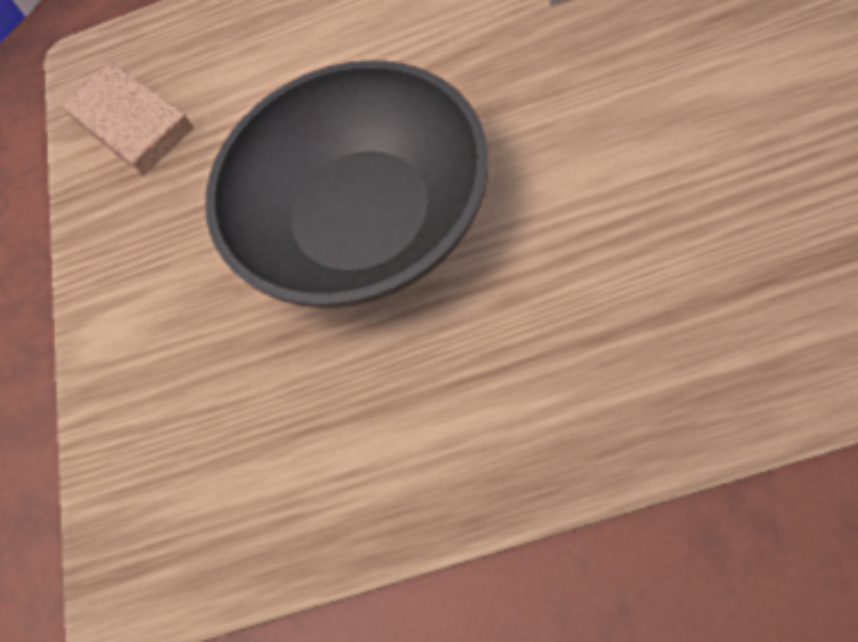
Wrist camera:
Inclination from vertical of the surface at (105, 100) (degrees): 90
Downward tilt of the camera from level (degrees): 63
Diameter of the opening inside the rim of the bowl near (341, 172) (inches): 3.5
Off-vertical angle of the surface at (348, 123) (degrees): 53
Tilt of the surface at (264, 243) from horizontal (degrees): 38
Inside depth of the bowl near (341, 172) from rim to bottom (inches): 0.9
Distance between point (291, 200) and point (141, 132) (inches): 2.9
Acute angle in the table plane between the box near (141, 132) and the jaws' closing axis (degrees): 45
